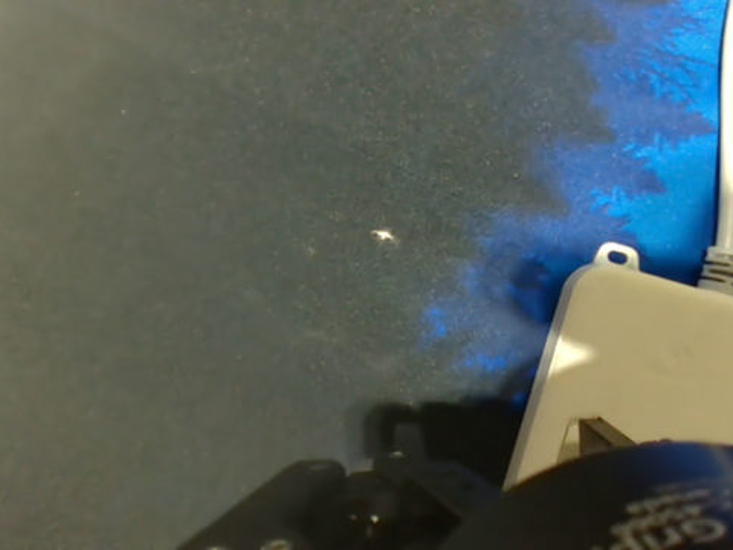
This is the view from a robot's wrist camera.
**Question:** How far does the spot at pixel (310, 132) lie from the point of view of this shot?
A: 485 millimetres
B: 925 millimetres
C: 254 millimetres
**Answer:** C

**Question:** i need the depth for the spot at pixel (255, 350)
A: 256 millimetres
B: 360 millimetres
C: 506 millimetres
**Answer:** A

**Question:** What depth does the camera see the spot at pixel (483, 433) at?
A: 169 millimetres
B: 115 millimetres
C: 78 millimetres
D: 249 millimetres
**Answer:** D

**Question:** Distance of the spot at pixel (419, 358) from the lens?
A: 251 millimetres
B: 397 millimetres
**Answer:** A

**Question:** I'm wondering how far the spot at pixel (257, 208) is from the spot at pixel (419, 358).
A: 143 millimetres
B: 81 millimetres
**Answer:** B

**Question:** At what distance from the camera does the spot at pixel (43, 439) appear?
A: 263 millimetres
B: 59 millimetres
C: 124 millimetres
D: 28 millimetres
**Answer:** A

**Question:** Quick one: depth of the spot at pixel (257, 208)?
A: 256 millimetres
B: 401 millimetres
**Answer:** A

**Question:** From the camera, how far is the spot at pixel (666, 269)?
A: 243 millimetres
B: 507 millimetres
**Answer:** A

